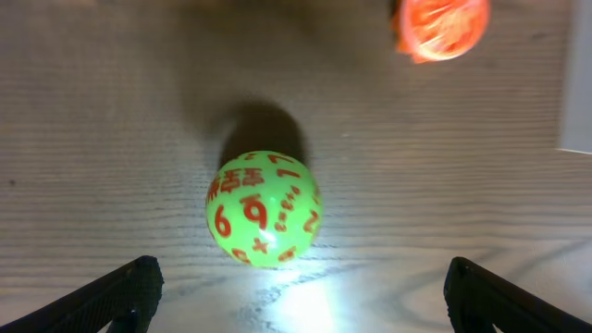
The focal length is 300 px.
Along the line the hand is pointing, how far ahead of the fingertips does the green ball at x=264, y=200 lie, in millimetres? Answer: 52
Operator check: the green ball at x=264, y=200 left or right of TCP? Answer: left
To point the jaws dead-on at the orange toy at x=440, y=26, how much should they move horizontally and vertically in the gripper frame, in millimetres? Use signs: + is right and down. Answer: 85, -69
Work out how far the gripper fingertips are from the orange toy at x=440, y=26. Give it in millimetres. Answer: 166
